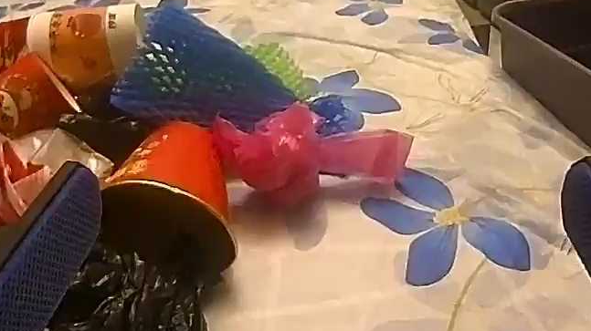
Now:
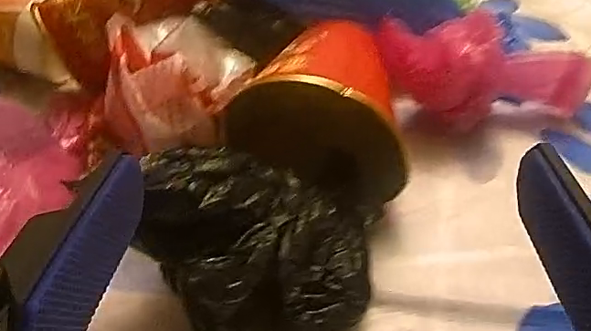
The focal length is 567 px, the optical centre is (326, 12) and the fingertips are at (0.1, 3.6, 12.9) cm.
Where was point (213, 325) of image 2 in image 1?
out of view
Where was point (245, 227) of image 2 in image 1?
[100, 299]
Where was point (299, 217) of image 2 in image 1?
[143, 289]
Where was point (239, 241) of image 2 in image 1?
[96, 310]
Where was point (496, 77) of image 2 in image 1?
[313, 160]
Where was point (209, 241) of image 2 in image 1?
[76, 310]
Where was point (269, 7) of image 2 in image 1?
[123, 113]
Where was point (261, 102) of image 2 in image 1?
[115, 199]
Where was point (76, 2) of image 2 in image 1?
out of view
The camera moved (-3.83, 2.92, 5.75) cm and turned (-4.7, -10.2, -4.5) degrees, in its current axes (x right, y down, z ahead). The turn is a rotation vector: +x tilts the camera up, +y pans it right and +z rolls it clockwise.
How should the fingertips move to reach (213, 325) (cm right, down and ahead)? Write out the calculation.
In image 1: out of view, so can't triangulate
Depth: about 14.0 cm
Right of the camera: about -3.2 cm
Down from the camera: about 8.8 cm
Offset = (right, down, depth) - fingertips = (-3.2, 8.8, 14.0) - (0.1, 3.6, 12.9) = (-3.3, 5.2, 1.1) cm
Between the fingers? no
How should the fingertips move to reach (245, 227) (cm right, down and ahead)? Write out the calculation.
In image 1: (100, 299)
Lens distortion: too large to triangulate
Depth: about 17.1 cm
Right of the camera: about -2.6 cm
Down from the camera: about 6.9 cm
Offset = (right, down, depth) - fingertips = (-2.6, 6.9, 17.1) - (0.1, 3.6, 12.9) = (-2.7, 3.3, 4.2) cm
Between the fingers? no
